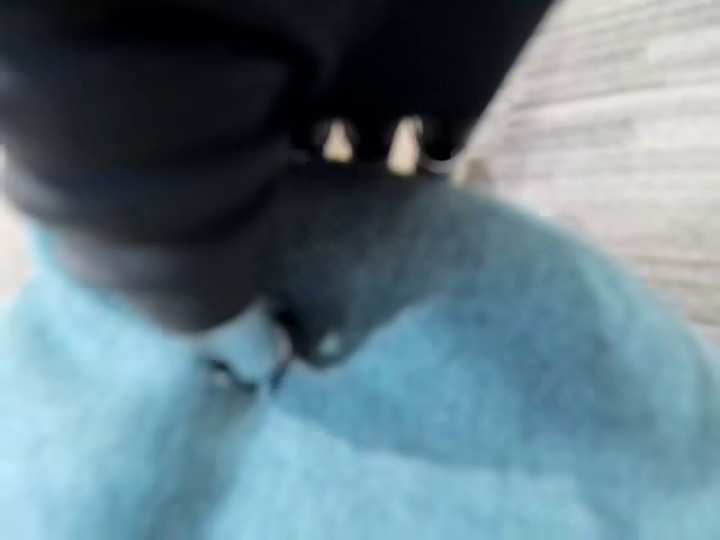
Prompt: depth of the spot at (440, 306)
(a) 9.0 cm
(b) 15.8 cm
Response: a

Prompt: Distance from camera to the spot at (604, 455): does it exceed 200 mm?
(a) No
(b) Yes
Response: a

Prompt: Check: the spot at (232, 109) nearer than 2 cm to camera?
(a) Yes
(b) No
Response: b

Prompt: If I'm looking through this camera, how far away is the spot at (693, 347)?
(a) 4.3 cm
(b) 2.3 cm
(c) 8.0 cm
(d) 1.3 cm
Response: c

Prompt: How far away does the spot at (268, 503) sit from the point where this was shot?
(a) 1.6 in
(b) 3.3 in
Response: b

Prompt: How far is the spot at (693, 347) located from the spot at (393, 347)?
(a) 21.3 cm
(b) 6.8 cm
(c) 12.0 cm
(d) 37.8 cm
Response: b

